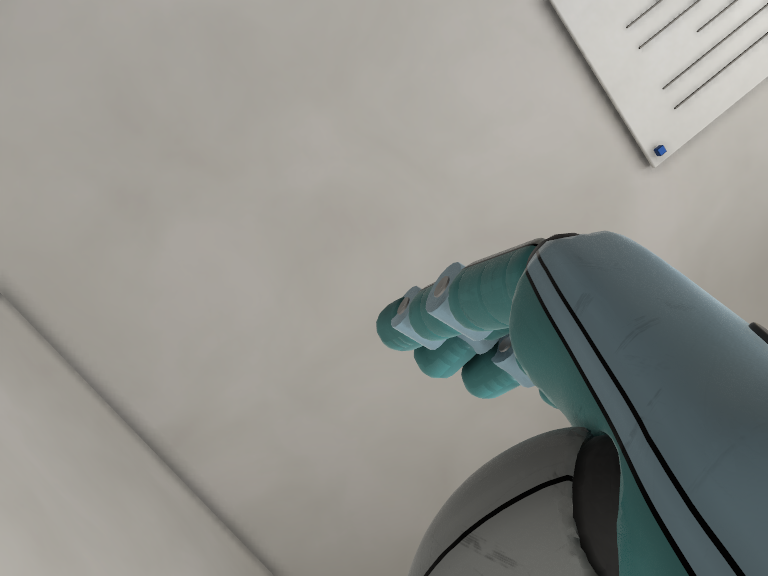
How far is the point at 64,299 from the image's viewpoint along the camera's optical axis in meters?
1.457

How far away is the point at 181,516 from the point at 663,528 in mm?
1497

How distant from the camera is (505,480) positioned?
3.93 inches

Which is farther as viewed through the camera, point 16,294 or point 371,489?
point 371,489

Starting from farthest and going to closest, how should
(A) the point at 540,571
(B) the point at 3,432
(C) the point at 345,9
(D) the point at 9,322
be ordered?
(C) the point at 345,9, (D) the point at 9,322, (B) the point at 3,432, (A) the point at 540,571

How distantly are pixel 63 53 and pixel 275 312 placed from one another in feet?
2.199

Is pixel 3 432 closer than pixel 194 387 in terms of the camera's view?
Yes

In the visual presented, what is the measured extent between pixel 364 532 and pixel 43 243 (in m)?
0.973

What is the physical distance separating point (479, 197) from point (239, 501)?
88.8 cm

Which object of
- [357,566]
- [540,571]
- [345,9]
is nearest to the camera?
[540,571]

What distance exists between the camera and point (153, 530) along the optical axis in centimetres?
128.8

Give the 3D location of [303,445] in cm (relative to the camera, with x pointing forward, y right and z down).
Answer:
(161.5, -18.6, 36.4)

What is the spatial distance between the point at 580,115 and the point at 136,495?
124.9 cm

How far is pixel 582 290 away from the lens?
4.63 inches

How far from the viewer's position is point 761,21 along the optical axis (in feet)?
5.371

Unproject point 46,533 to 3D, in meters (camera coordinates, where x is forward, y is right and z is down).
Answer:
(1.000, -0.483, 0.351)

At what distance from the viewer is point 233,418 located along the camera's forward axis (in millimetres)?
1572

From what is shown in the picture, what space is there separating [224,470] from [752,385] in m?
1.607

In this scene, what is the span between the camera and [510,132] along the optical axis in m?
1.587

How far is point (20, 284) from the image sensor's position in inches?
56.50

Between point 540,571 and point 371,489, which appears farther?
point 371,489

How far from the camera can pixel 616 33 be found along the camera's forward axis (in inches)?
61.89

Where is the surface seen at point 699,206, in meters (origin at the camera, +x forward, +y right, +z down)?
(1.714, 0.773, -0.200)
